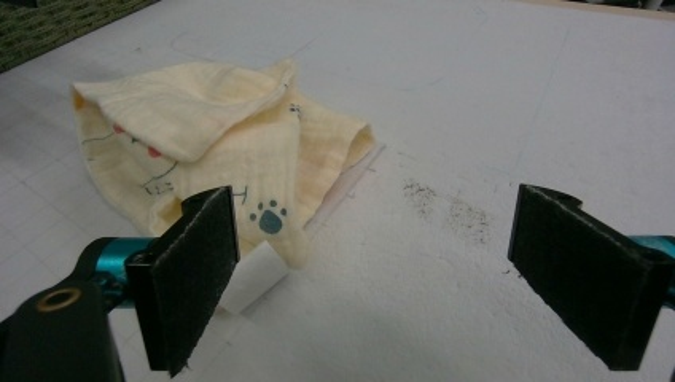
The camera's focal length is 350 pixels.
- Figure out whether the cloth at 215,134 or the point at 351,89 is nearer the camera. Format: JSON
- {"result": "cloth at 215,134"}
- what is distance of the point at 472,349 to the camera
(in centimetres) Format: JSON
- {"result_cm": 14}
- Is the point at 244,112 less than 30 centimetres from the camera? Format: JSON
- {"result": true}
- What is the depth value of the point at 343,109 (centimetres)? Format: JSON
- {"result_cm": 25}
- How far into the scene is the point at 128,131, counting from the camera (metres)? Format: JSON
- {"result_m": 0.17}
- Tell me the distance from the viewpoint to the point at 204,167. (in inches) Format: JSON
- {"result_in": 7}
